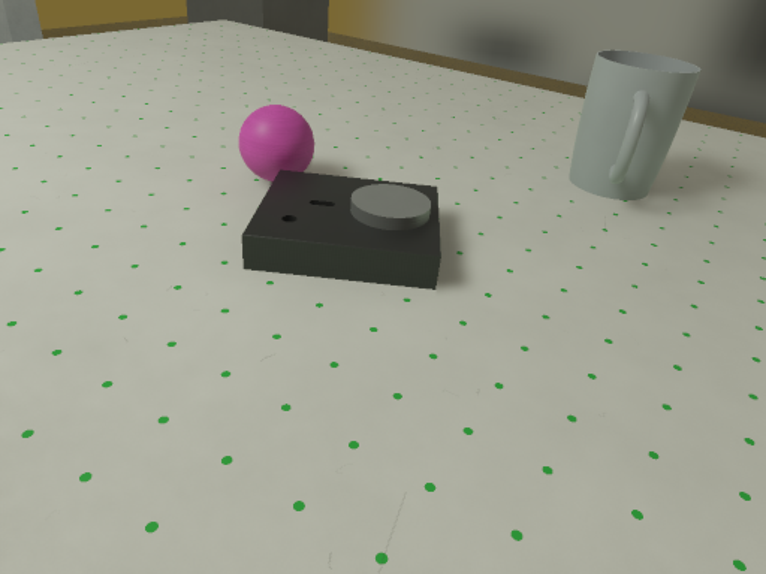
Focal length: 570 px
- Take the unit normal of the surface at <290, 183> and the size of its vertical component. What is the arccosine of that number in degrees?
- Around 0 degrees.
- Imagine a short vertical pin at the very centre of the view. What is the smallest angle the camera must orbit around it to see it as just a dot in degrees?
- Around 57 degrees.
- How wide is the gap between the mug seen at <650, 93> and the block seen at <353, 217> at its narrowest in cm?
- Around 13.2 centimeters.
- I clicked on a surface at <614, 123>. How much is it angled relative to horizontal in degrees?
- Around 88 degrees.
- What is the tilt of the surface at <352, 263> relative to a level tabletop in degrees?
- Around 90 degrees.
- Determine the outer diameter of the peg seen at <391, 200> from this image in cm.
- Around 4.9 centimeters.
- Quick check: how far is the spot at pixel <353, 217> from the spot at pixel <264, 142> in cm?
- Around 10.1 centimeters.
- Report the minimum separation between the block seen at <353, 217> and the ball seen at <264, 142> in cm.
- Around 0.9 centimeters.
